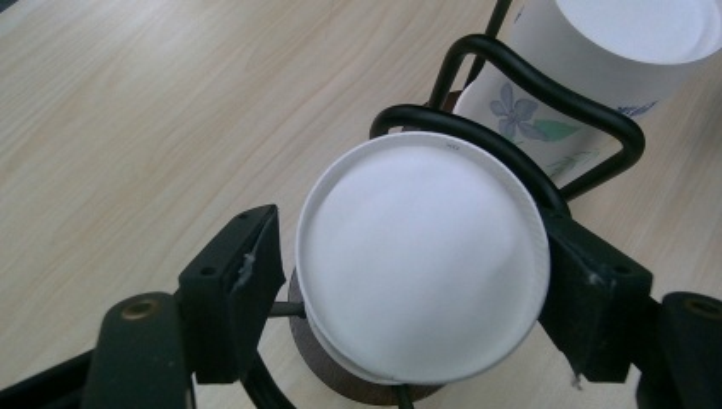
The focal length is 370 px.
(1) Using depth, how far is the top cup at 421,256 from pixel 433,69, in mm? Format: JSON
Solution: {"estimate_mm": 225}
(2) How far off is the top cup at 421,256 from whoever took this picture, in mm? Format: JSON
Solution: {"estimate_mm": 73}
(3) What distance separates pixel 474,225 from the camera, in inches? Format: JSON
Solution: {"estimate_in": 2.9}
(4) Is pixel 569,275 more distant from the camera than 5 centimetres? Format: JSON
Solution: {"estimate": true}
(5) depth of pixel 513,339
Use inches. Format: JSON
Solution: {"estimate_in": 2.8}
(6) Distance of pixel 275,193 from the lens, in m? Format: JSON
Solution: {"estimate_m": 0.234}
